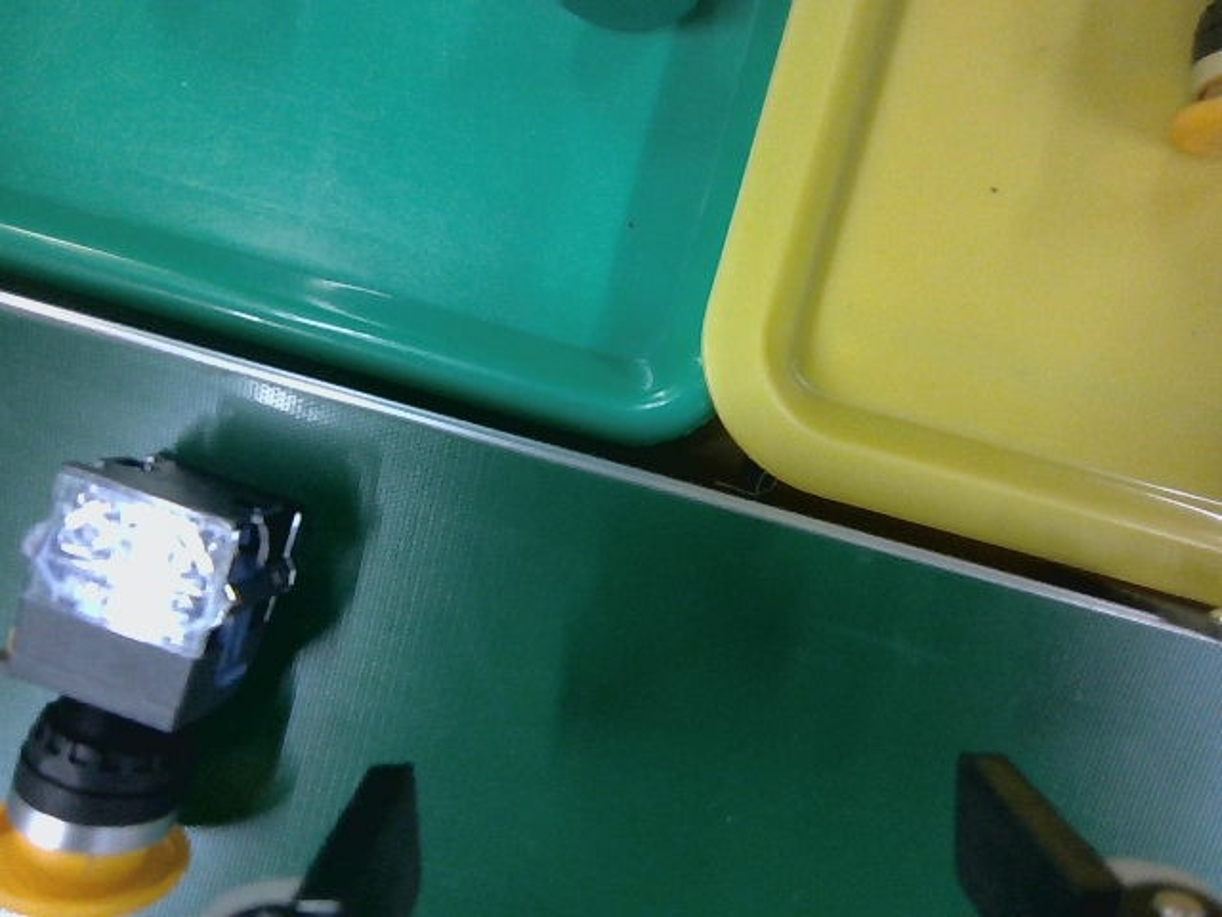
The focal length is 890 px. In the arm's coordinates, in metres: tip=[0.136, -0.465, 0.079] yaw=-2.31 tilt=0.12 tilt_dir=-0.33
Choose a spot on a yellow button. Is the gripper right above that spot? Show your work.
Yellow button: at (92, 872)
Going straight down, the gripper lands at: (678, 751)
Error right in the image ≈ -0.103 m
Error up in the image ≈ -0.013 m
Image right, in the arm's axes = (cos(yaw), sin(yaw)) = (cos(-2.31), sin(-2.31)) = (-0.674, -0.739)
Image up, in the arm's axes = (-sin(yaw), cos(yaw)) = (0.739, -0.674)
Move = error right × image right + error up × image up = -0.103 × (-0.674, -0.739) + (-0.013) × (0.739, -0.674) = (0.060, 0.085) m
Goal = tip + move = (0.136, -0.465) + (0.060, 0.085) = (0.196, -0.380) m
Length of the move = √(0.060² + 0.085²) = 0.104 m
Lined up (within 0.02 m)? 0.104 ≥ 0.02, so no
